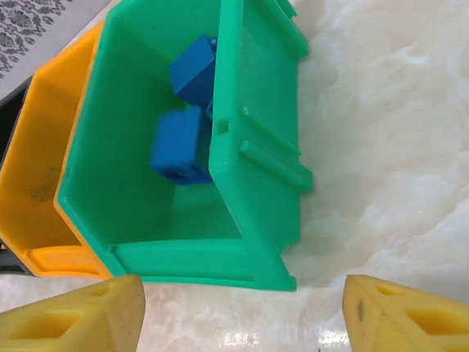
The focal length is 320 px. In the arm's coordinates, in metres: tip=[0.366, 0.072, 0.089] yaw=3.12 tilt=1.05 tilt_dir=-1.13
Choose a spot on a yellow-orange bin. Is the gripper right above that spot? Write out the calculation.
Yellow-orange bin: pixel (23, 215)
Going straight down, the gripper lands at: (345, 300)
Offset right in the picture ≈ -0.237 m
Offset up in the picture ≈ 0.071 m
Picture right, in the arm's axes = (cos(yaw), sin(yaw)) = (cos(3.12), sin(3.12)) = (-1.000, 0.022)
Picture up, in the arm's axes = (-sin(yaw), cos(yaw)) = (-0.022, -1.000)
Move = offset right × picture right + offset up × picture up = -0.237 × (-1.000, 0.022) + 0.071 × (-0.022, -1.000) = (0.235, -0.076) m
Goal = tip + move = (0.366, 0.072) + (0.235, -0.076) = (0.601, -0.004) m
Length of the move = √(0.235² + (-0.076)²) = 0.247 m
Lined up (within 0.02 m)? 0.247 ≥ 0.02, so no
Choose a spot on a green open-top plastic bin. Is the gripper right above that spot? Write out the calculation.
Green open-top plastic bin: pixel (223, 232)
Going straight down, the gripper lands at: (345, 300)
Offset right in the picture ≈ -0.071 m
Offset up in the picture ≈ 0.043 m
Picture right, in the arm's axes = (cos(yaw), sin(yaw)) = (cos(3.12), sin(3.12)) = (-1.000, 0.022)
Picture up, in the arm's axes = (-sin(yaw), cos(yaw)) = (-0.022, -1.000)
Move = offset right × picture right + offset up × picture up = -0.071 × (-1.000, 0.022) + 0.043 × (-0.022, -1.000) = (0.070, -0.045) m
Goal = tip + move = (0.366, 0.072) + (0.070, -0.045) = (0.436, 0.027) m
Length of the move = √(0.070² + (-0.045)²) = 0.083 m
Lined up (within 0.02 m)? 0.083 ≥ 0.02, so no
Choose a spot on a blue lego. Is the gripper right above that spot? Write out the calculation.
Blue lego: pixel (182, 137)
Going straight down, the gripper lands at: (345, 300)
Offset right in the picture ≈ -0.075 m
Offset up in the picture ≈ 0.097 m
Picture right, in the arm's axes = (cos(yaw), sin(yaw)) = (cos(3.12), sin(3.12)) = (-1.000, 0.022)
Picture up, in the arm's axes = (-sin(yaw), cos(yaw)) = (-0.022, -1.000)
Move = offset right × picture right + offset up × picture up = -0.075 × (-1.000, 0.022) + 0.097 × (-0.022, -1.000) = (0.073, -0.099) m
Goal = tip + move = (0.366, 0.072) + (0.073, -0.099) = (0.439, -0.027) m
Length of the move = √(0.073² + (-0.099)²) = 0.123 m
Lined up (within 0.02 m)? 0.123 ≥ 0.02, so no
